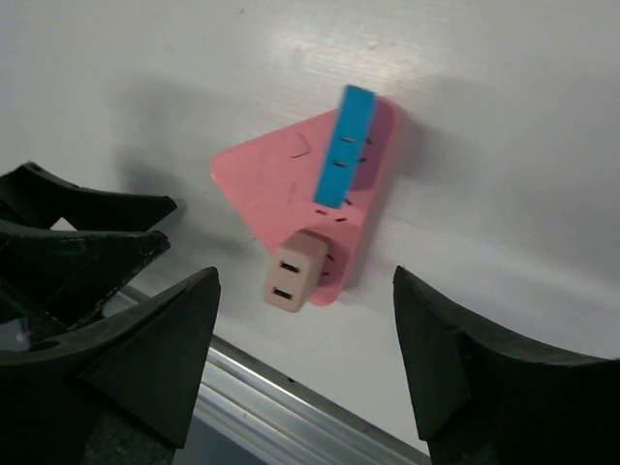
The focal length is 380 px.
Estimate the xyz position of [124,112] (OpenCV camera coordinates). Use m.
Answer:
(-0.184, -0.112, 0.359)

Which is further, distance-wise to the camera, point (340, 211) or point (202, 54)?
point (202, 54)

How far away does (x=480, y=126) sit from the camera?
0.239 metres

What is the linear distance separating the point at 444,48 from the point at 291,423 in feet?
1.088

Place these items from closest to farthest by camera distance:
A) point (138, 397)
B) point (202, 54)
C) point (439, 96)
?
point (138, 397) → point (439, 96) → point (202, 54)

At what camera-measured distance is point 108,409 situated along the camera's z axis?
0.073 metres

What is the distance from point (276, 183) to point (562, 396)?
0.748 feet

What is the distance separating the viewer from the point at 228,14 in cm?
29.5

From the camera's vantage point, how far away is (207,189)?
336 millimetres

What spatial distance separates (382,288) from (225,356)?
0.584 feet

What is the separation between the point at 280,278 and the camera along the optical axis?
0.755 ft

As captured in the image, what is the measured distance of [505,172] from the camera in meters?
0.239

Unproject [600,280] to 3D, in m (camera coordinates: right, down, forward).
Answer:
(0.172, 0.030, 0.229)

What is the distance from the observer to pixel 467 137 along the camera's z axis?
244 millimetres

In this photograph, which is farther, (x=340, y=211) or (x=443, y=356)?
(x=340, y=211)

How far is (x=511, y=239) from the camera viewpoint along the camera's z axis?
24.5 centimetres

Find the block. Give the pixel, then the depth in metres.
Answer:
(276, 179), 0.261 metres

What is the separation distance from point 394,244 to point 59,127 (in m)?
0.373
